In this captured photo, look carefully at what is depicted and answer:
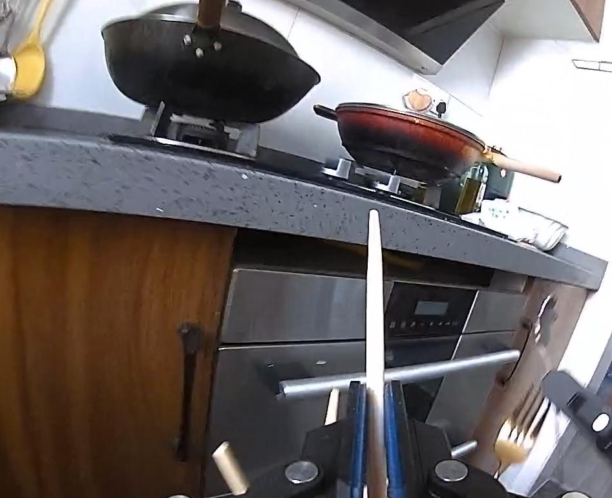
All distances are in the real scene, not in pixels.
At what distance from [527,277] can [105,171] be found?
2.383 ft

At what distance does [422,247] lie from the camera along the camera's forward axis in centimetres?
42.4

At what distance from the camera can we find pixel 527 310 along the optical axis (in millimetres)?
692

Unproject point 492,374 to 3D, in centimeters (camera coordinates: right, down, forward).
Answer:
(36.4, 24.4, 69.1)

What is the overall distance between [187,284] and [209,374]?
9.5 centimetres

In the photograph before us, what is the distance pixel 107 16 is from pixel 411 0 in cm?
71.1

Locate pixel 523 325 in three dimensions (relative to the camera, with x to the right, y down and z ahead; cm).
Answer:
(43.7, 14.8, 70.6)

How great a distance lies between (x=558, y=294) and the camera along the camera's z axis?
30.81 inches

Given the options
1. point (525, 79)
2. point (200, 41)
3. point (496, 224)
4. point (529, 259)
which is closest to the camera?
point (200, 41)

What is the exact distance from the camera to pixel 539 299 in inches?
28.22

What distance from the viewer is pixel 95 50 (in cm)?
65.4

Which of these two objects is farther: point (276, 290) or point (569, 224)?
point (569, 224)

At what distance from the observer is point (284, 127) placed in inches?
36.62

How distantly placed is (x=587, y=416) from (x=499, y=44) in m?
1.506

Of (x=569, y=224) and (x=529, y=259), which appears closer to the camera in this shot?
(x=529, y=259)

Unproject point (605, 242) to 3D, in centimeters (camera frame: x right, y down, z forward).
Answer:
(83.0, -4.3, 88.6)

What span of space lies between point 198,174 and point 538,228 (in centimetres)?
90.7

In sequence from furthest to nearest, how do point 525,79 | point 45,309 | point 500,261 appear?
point 525,79 → point 500,261 → point 45,309

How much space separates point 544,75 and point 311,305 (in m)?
1.228

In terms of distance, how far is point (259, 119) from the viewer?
0.599 m

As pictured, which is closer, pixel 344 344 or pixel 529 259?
pixel 344 344

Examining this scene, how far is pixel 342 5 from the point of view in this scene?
83.9cm

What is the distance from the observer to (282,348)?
1.308 ft
